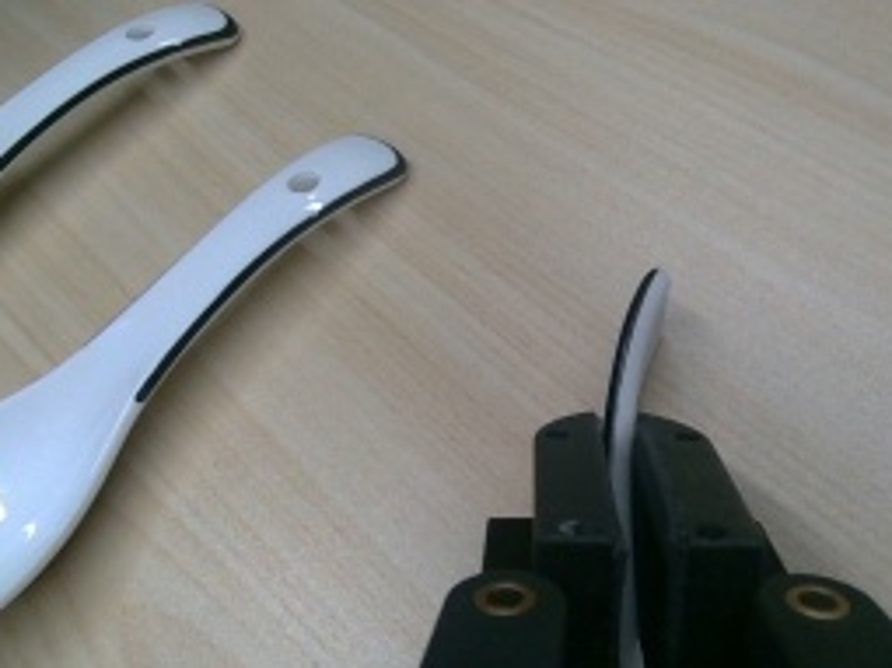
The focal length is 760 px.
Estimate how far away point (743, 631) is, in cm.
7.2
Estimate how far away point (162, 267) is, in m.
0.158
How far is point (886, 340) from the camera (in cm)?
12.2
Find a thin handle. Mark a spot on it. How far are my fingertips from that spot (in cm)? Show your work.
Where the fingertips would meet: at (597, 463), depth ≈ 11.2 cm
Thin handle: at (351, 166), depth ≈ 14.8 cm
Forward = object depth - fingertip depth = 14.8 - 11.2 = 3.6 cm
Right of the fingertips ≈ -4.5 cm
Down from the fingertips ≈ -5.6 cm
Straight-line distance = √(forward² + right² + down²) = √(3.6² + (-4.5)² + (-5.6)²) = 8.0 cm
